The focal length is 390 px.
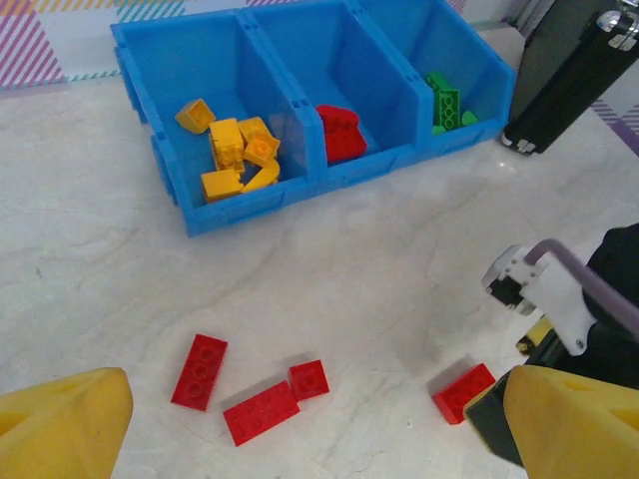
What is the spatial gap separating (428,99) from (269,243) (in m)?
0.254

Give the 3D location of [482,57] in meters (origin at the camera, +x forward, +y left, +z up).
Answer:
(0.539, -0.234, 0.255)

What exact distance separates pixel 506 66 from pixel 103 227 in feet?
1.789

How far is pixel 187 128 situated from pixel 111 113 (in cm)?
10.2

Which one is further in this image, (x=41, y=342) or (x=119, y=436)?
(x=41, y=342)

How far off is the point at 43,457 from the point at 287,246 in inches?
15.51

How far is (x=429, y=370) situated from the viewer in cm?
41.6

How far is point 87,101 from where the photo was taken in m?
0.511

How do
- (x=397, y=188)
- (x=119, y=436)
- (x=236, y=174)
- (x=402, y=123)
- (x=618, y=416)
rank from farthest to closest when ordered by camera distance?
(x=397, y=188) → (x=402, y=123) → (x=236, y=174) → (x=119, y=436) → (x=618, y=416)

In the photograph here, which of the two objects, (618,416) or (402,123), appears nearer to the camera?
(618,416)

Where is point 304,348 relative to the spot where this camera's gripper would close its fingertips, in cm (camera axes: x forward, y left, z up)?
(31.2, 1.1, -7.6)

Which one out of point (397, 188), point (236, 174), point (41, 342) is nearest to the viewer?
point (41, 342)

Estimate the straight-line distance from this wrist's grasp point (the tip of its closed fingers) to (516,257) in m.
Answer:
0.233

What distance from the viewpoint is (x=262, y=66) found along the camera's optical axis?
449mm

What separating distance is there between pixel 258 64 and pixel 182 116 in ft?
0.399

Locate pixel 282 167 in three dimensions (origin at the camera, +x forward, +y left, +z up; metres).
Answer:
(0.491, 0.040, 0.092)

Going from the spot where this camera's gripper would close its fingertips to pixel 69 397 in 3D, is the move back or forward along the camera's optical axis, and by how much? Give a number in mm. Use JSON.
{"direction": "back", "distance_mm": 19}

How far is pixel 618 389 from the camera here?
7.5 cm

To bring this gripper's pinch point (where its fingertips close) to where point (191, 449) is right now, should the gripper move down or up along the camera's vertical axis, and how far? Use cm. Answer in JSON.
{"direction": "down", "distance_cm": 15.0}

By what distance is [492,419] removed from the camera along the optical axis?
0.268 meters

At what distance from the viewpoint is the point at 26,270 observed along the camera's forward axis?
0.394 meters

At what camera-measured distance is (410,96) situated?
18.35 inches

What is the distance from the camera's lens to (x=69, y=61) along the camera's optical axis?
52.3 centimetres

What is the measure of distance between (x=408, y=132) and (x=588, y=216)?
310 millimetres

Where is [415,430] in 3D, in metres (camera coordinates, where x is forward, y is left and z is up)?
(0.385, -0.101, -0.188)

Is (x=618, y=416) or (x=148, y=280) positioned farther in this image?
(x=148, y=280)

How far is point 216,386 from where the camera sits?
37.3 cm
